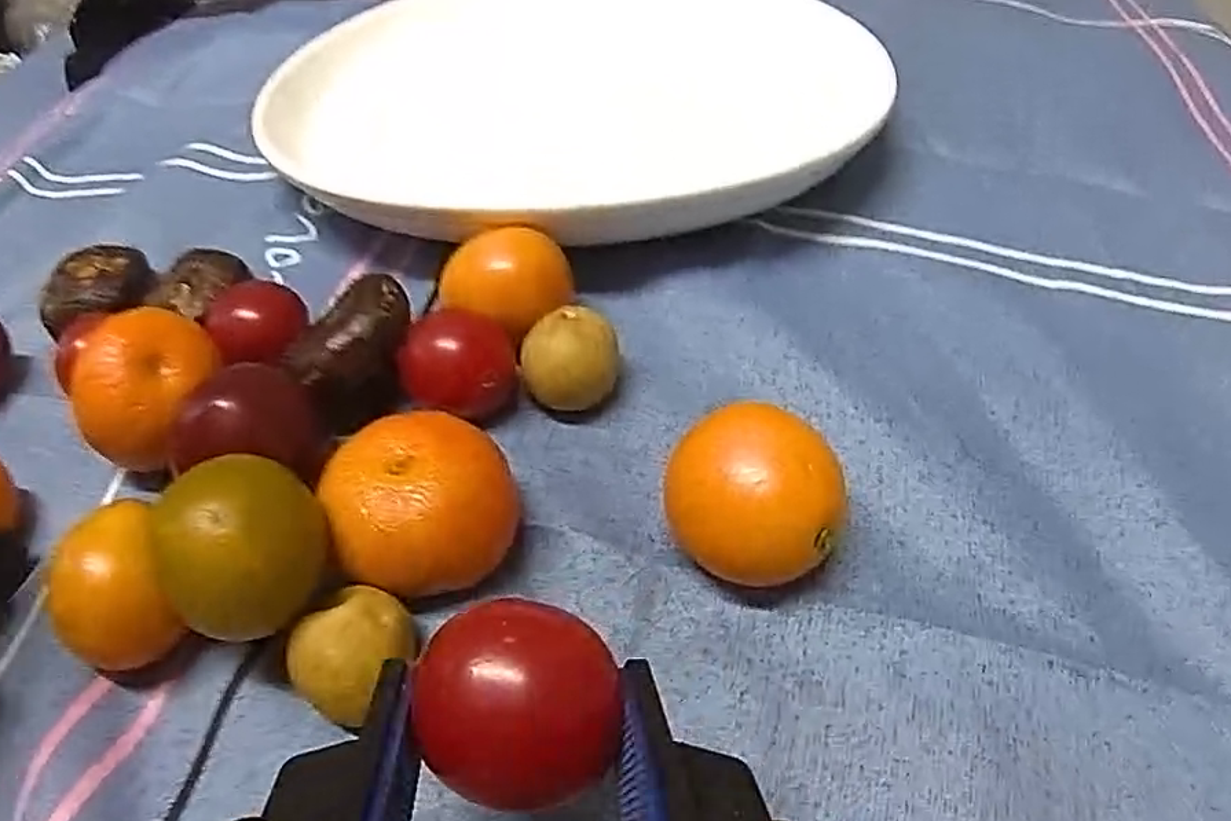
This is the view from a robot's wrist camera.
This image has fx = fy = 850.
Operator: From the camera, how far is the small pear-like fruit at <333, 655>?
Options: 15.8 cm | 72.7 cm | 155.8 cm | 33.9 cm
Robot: 15.8 cm
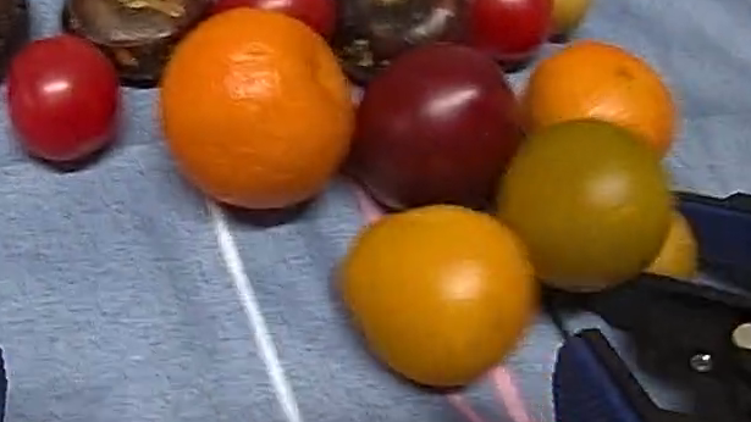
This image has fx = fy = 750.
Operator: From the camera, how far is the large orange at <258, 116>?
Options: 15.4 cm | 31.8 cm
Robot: 15.4 cm
